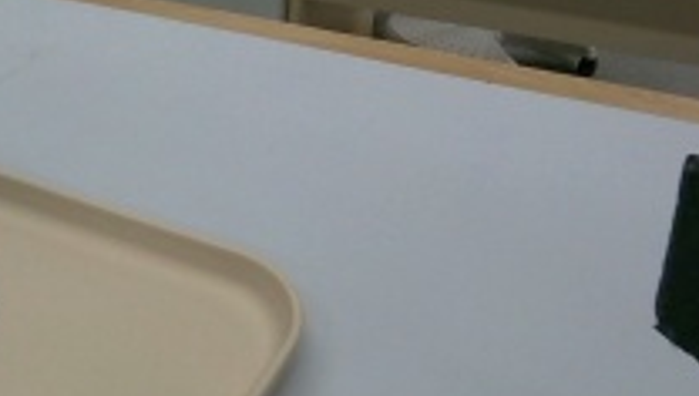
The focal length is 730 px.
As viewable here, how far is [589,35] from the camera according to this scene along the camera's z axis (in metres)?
1.347

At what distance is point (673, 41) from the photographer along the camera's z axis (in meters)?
1.305

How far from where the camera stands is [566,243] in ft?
0.942

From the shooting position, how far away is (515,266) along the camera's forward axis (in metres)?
0.270

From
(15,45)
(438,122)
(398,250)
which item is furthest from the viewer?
(15,45)

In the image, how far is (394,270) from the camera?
0.261 meters

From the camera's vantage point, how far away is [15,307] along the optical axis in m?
0.222

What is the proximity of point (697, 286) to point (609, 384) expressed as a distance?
140 millimetres

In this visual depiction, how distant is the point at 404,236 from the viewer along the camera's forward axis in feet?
0.917

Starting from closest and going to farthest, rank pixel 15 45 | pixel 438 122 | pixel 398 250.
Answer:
pixel 398 250, pixel 438 122, pixel 15 45

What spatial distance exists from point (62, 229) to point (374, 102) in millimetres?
183

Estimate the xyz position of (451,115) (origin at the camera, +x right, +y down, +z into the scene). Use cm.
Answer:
(5.1, -4.2, 37.7)

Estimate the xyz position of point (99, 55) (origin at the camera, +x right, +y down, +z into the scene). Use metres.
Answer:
(-0.146, -0.083, 0.409)

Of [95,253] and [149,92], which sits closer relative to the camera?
[95,253]

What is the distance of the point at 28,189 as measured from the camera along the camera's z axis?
0.262 meters

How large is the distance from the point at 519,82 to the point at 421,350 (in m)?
0.287

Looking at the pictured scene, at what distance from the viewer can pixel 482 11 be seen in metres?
1.388

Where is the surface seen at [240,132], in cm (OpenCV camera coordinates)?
(-5.2, -3.1, 34.1)

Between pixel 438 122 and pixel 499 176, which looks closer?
pixel 499 176

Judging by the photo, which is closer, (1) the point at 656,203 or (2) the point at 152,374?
(2) the point at 152,374

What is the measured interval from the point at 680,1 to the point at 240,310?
4.072 feet

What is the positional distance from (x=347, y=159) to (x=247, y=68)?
113 mm
